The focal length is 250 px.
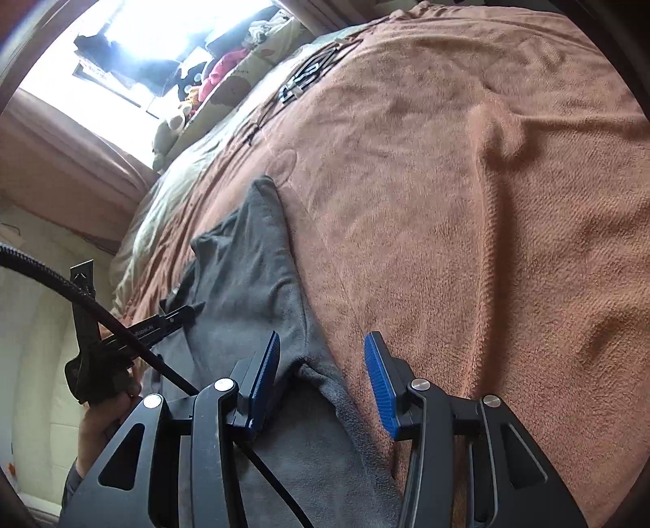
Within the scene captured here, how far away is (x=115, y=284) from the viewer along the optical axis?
1042 mm

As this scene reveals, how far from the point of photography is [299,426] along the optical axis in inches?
6.33

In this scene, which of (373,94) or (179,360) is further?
(179,360)

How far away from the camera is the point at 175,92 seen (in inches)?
49.40

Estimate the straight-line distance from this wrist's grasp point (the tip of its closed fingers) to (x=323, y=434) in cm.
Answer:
6.9

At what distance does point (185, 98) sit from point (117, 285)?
1.260 meters

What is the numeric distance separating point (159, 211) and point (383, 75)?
35.31 inches

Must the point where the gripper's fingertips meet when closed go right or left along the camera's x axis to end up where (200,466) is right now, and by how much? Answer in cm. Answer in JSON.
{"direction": "left", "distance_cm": 3.1}

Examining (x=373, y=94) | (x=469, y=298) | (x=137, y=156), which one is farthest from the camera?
(x=137, y=156)

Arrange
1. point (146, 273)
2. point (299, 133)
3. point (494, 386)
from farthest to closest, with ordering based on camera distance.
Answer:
point (146, 273) → point (299, 133) → point (494, 386)

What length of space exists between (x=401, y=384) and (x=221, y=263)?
0.940ft

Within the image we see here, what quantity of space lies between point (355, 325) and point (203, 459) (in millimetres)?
131

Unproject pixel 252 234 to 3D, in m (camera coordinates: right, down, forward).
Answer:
(-0.082, -0.050, 0.284)

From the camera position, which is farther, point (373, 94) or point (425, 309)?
point (373, 94)

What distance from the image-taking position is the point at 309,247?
0.227 metres

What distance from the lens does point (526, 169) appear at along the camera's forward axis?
11.2 centimetres

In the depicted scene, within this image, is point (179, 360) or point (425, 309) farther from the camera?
point (179, 360)

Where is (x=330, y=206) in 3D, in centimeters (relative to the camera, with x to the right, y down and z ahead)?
(0.6, -6.5, 22.8)

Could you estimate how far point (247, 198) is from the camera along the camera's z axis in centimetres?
31.6

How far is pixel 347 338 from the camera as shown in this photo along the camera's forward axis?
0.166m

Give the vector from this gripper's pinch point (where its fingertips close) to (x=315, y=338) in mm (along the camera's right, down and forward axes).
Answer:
(-7, 6, 48)

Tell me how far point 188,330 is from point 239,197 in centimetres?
22.1

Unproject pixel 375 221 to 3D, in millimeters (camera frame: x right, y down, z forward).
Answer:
(39, -42, 186)

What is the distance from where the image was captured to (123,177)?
1011 millimetres

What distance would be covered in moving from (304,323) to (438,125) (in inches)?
7.70

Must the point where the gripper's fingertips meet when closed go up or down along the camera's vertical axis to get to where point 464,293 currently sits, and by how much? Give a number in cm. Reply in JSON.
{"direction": "up", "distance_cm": 2.8}

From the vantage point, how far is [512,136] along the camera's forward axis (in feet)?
0.406
